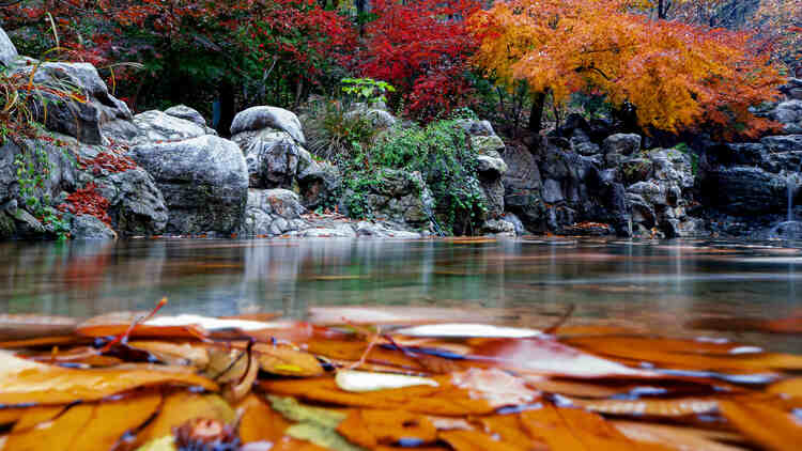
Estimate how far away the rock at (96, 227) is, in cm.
352.5
